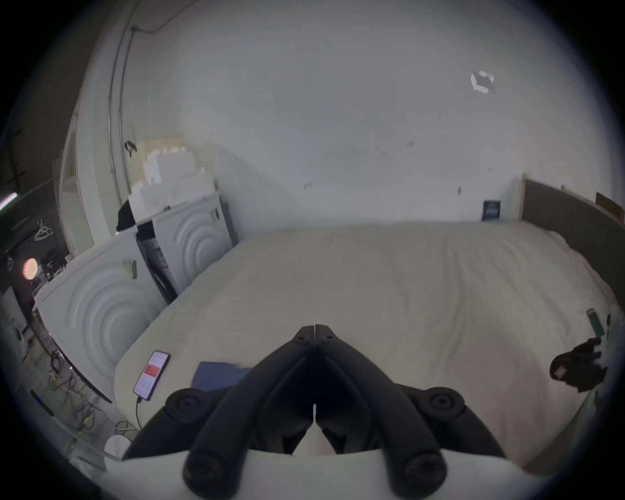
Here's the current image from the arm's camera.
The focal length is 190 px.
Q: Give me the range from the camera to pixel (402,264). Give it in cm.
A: 62.0 centimetres.
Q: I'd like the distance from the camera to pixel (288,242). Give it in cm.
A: 96.9 centimetres.
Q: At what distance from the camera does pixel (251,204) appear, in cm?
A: 125.2 centimetres.
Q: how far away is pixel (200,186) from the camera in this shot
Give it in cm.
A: 100.8 centimetres.
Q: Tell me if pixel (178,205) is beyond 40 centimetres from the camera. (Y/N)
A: Y.
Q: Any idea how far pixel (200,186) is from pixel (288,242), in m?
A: 0.702 metres.
